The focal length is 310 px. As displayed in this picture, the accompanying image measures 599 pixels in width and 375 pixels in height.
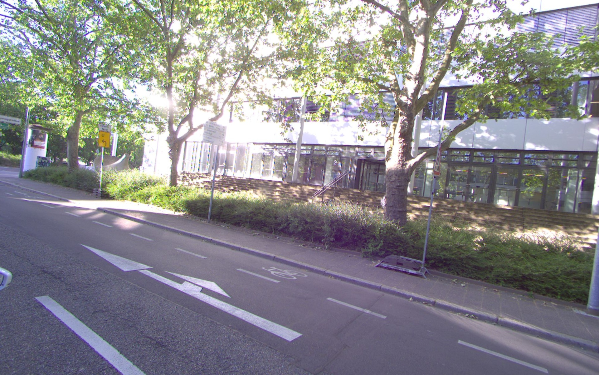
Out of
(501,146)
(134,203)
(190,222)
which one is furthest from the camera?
(501,146)

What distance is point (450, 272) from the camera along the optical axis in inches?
289

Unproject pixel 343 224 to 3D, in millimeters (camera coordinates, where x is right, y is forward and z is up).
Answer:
(1214, 8793, -777)

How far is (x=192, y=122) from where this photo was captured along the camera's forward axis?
50.7 ft

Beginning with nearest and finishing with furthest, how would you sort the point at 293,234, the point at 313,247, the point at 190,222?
the point at 313,247
the point at 293,234
the point at 190,222

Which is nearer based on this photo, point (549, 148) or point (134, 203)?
point (134, 203)

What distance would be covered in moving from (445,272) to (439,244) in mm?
650

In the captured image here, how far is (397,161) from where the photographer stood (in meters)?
8.65

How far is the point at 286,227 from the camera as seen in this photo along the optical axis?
9.85 metres

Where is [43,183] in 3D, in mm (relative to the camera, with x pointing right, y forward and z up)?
(-16376, 19590, 754)

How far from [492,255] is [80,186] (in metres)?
18.8

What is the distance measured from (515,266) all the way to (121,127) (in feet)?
75.6

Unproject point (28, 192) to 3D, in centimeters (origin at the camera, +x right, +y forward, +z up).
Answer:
(-1351, 1525, 15)

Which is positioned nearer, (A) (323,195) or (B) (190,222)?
(B) (190,222)

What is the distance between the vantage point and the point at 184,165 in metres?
33.0

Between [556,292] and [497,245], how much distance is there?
169 centimetres

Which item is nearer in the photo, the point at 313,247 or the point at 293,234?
the point at 313,247

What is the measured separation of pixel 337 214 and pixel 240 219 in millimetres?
3608

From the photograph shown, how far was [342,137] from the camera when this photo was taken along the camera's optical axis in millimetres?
23037

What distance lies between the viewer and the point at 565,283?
630cm

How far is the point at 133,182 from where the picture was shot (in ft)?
49.0

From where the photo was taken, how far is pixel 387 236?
26.6 ft

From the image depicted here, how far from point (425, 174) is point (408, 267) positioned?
49.4 ft
